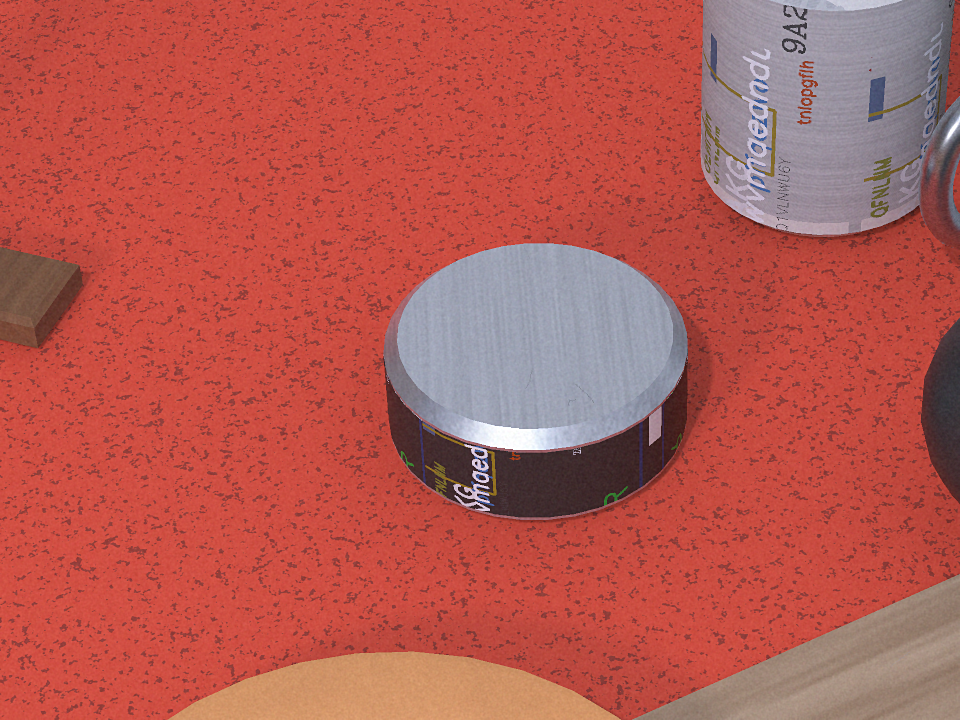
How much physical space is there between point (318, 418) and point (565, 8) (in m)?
0.21

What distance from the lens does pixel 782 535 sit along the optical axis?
2.593ft

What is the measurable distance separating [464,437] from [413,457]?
0.091ft

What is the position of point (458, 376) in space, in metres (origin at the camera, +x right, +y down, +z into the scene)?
(-0.006, 0.005, 0.791)

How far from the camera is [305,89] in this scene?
0.95m

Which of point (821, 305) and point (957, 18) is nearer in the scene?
point (821, 305)

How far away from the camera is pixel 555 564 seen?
2.577ft

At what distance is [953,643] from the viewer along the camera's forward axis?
2.479ft

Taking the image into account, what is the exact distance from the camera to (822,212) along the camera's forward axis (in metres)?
0.87

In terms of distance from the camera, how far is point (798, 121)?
0.85 m

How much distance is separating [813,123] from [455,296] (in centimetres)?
12.0

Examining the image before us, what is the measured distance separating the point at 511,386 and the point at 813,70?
0.440ft

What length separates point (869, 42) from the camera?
82.5 centimetres

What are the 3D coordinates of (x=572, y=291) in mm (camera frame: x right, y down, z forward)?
(26, -19, 815)

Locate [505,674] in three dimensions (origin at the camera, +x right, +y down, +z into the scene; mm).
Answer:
(6, 80, 731)

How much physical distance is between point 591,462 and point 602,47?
0.22 metres

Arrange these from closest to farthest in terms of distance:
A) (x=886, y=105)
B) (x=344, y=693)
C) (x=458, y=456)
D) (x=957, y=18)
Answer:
(x=344, y=693)
(x=458, y=456)
(x=886, y=105)
(x=957, y=18)

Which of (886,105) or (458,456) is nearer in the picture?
(458,456)

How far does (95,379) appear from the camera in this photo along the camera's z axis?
847 millimetres

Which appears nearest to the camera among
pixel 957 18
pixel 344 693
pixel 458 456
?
pixel 344 693

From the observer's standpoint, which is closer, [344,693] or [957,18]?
[344,693]

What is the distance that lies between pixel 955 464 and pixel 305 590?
0.582ft

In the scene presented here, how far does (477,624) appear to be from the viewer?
30.34 inches
